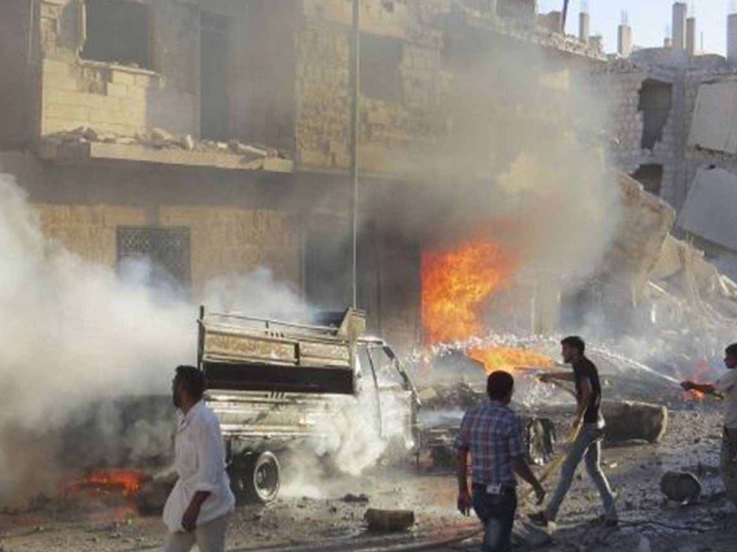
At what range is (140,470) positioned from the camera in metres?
12.2

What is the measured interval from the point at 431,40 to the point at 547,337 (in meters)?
8.14

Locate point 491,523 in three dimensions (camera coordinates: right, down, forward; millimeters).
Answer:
(795, 1602, 7781)

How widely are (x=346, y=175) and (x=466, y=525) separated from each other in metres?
12.2

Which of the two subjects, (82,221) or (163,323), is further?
(82,221)

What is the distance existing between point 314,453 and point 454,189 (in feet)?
44.5

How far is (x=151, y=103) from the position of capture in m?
20.3

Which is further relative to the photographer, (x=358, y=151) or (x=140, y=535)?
(x=358, y=151)

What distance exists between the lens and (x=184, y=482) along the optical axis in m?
7.08

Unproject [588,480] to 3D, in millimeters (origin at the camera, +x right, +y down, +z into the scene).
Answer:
(2680, 2493, 14714)

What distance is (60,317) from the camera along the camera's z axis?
46.4ft

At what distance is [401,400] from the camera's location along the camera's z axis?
46.0 ft

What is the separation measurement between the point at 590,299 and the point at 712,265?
20.3ft

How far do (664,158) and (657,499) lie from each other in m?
31.9

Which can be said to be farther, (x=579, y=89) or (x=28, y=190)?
(x=579, y=89)

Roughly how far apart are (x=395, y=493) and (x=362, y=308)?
1075 centimetres

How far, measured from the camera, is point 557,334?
100 feet

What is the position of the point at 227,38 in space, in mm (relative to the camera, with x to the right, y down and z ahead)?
(-2522, -4224, 22024)

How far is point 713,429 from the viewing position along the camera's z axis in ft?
65.6

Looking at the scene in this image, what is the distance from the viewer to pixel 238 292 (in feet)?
68.9

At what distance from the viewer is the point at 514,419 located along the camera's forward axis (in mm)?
7871

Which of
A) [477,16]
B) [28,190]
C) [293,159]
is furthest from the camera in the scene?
[477,16]

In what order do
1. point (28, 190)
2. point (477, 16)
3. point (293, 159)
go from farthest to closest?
point (477, 16) > point (293, 159) > point (28, 190)
